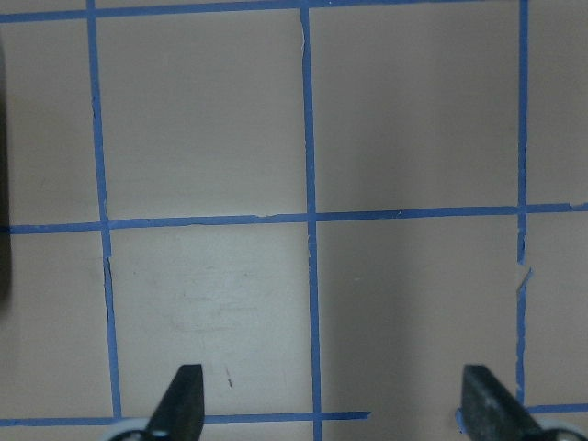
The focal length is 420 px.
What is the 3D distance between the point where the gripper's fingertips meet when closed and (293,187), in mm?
342

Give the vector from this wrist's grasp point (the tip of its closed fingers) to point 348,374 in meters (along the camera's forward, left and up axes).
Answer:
(0.343, -0.048, -0.125)

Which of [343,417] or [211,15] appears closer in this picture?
[211,15]

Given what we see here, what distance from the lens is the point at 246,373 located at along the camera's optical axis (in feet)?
1.659

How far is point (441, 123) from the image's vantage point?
480 millimetres

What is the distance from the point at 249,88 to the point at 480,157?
0.895 ft

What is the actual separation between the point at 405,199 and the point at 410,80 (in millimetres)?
134

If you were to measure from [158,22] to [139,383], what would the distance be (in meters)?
0.420

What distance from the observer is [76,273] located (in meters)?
0.499

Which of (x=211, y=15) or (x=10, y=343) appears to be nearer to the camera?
(x=211, y=15)

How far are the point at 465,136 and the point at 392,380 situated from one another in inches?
11.67

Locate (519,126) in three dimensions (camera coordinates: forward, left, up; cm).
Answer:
(47.9, -25.0, 10.6)

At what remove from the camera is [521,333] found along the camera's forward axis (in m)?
0.497

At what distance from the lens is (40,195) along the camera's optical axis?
1.616 feet

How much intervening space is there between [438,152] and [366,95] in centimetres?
10.5

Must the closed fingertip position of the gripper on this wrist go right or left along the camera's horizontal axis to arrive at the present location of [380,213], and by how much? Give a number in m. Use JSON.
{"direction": "right", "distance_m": 0.083}

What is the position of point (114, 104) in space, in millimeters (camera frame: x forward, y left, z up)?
(484, 209, 132)

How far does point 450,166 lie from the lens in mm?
484

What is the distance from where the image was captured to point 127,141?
1.598 feet

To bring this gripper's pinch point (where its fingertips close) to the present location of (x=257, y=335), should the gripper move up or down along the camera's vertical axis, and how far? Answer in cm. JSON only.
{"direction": "down", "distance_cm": 7.9}

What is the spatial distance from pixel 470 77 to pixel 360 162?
15.4cm

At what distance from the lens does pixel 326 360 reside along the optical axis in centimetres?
50.3

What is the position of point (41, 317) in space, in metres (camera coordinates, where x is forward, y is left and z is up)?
(0.504, 0.304, -0.116)

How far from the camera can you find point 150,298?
1.641 ft
